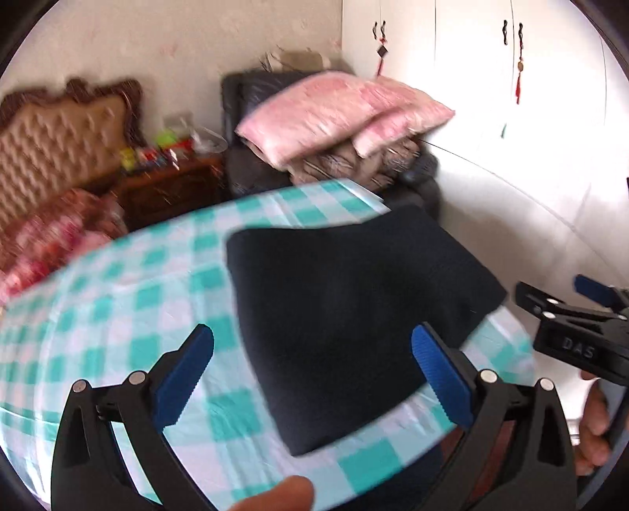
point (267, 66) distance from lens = 125.2 cm.
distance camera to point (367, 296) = 33.2 cm.
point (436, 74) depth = 80.9 cm.
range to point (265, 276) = 35.4 cm.
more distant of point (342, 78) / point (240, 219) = Point (342, 78).
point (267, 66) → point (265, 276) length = 163.6 cm.
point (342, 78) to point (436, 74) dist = 48.5 cm.
